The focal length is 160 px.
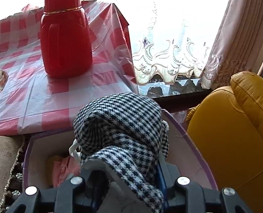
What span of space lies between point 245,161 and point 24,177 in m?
0.58

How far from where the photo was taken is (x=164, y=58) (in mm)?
1025

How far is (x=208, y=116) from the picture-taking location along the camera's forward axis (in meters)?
0.55

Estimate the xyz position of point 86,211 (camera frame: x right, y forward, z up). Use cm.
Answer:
(-2.3, 6.3, -5.3)

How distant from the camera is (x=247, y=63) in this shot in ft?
3.07

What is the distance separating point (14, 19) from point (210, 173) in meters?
0.93

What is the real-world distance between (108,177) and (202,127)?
0.58m

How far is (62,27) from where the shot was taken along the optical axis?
0.886 ft

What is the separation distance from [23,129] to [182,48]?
3.485 feet

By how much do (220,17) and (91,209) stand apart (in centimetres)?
121.4

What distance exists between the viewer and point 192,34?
0.93 m

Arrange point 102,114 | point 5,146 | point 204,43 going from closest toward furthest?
point 102,114 → point 5,146 → point 204,43

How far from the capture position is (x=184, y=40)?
954 mm

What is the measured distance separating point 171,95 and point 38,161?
107.2 centimetres

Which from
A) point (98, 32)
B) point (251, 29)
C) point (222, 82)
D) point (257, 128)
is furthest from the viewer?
point (222, 82)

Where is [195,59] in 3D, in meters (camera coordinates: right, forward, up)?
(0.503, 1.118, 0.377)

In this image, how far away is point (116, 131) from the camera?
9.7cm

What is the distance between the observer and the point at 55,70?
0.33 metres

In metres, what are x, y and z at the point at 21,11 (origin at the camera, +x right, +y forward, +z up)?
(-0.527, 0.501, 0.467)

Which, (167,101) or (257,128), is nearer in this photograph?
(257,128)

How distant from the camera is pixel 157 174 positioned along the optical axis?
8.8 centimetres

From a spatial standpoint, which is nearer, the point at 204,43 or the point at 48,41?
the point at 48,41
